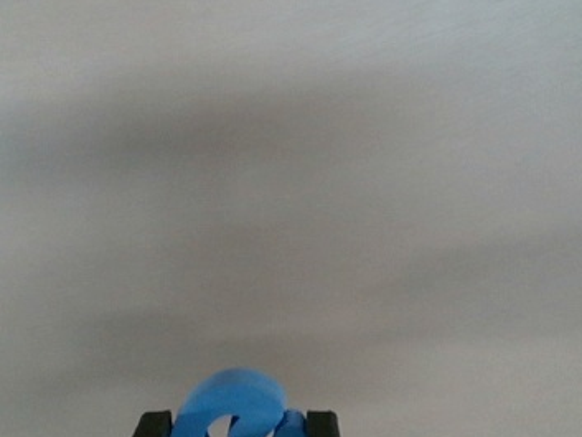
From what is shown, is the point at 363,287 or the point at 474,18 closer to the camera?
the point at 474,18

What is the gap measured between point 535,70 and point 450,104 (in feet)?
0.09

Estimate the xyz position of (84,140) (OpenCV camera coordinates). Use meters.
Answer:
(-0.068, -0.026, 0.209)

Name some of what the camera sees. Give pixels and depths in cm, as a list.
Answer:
- blue curled letter [239, 436]: 14.8 cm

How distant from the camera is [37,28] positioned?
0.20 meters

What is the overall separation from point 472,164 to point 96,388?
0.15 meters

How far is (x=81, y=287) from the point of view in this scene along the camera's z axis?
223mm

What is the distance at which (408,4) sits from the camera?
0.637 feet

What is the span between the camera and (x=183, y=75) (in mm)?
202

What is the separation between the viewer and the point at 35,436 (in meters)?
0.24

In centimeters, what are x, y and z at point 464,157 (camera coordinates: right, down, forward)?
(5.6, -2.0, 20.6)

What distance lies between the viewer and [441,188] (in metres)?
0.21

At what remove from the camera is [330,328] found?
223mm

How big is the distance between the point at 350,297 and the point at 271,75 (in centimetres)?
7.9

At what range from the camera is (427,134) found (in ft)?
0.67

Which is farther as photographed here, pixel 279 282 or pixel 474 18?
pixel 279 282

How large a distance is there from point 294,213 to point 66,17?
0.10m
